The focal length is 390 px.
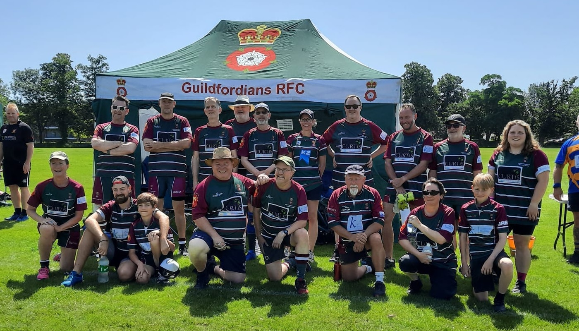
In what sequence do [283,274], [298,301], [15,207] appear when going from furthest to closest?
[15,207] → [283,274] → [298,301]

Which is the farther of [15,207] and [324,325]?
[15,207]

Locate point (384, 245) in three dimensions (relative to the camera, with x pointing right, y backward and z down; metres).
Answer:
(1.06, -4.31, 0.90)

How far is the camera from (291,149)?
15.1ft

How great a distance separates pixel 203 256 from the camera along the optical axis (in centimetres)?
349

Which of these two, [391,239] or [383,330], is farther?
[391,239]

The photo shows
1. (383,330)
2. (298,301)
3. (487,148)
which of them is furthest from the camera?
(487,148)

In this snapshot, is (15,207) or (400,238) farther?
(15,207)

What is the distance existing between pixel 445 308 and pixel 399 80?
133 inches

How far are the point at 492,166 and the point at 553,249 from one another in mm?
2312

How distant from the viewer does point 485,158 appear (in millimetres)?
22203

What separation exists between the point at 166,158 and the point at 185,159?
236 mm

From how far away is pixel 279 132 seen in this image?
4.61 metres

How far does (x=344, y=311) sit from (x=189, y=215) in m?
3.57

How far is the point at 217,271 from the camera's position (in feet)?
12.5

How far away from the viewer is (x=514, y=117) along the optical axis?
54094mm

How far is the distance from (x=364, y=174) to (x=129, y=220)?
2.36 metres

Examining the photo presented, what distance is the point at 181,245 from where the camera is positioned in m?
4.69

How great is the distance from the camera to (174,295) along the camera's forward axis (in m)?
3.41

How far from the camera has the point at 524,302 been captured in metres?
3.34

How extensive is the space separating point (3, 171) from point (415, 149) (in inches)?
263

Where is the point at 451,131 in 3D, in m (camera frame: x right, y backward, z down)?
(1.69, -4.02, -0.35)

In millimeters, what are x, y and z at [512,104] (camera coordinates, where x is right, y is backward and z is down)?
(30204, -52219, -8329)
